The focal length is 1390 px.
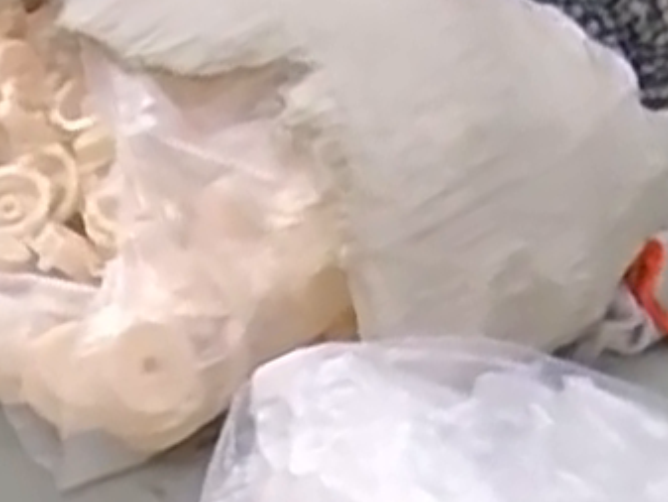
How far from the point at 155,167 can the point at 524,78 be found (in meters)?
0.212

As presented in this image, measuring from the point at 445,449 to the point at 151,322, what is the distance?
0.230 m

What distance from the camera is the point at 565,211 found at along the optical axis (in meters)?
0.728

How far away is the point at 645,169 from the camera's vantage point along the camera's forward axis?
779 millimetres

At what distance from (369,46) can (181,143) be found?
0.400ft

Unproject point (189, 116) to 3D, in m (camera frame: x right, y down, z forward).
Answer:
(-0.084, -0.078, 0.798)

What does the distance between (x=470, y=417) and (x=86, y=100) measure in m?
0.473

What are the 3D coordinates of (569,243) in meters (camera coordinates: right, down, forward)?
(0.122, -0.004, 0.725)

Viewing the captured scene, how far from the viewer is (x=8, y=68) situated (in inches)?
35.84

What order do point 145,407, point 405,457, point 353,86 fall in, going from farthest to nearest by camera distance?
point 353,86
point 145,407
point 405,457

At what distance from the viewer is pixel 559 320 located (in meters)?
0.726

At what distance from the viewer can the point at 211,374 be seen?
2.127ft

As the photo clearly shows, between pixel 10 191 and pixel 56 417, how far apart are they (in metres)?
0.240

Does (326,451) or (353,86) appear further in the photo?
(353,86)

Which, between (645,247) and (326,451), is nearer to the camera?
(326,451)

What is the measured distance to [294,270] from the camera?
25.49 inches

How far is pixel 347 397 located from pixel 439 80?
11.90 inches

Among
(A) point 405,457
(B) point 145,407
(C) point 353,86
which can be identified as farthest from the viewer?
(C) point 353,86

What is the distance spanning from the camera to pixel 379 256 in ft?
2.172

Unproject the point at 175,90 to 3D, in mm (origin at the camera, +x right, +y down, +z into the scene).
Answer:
(-92, -93, 801)

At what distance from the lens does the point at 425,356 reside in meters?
0.595

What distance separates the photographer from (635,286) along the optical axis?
0.813 metres

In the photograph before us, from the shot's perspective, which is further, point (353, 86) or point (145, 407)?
point (353, 86)
